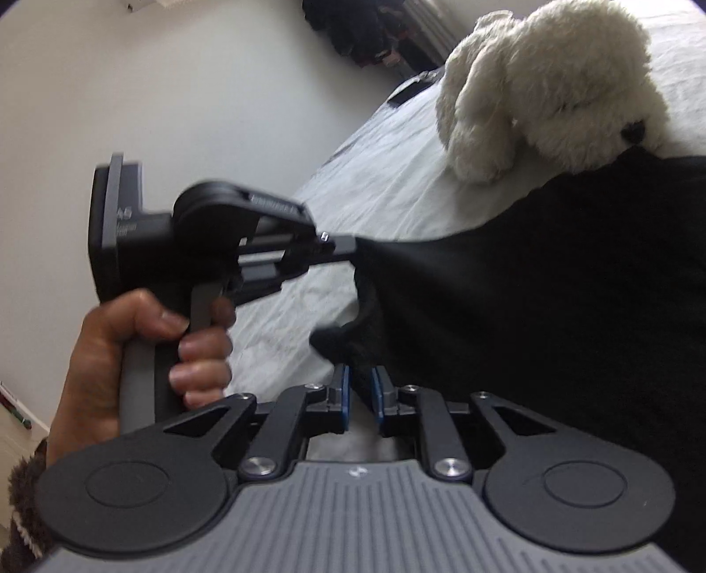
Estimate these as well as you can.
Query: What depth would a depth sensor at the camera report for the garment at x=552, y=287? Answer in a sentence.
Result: In this image, the depth of the garment at x=552, y=287 is roughly 13.0 cm.
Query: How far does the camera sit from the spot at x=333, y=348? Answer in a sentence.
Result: The estimated depth of the spot at x=333, y=348 from the camera is 21.6 cm.
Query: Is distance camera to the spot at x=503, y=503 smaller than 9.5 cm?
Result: yes
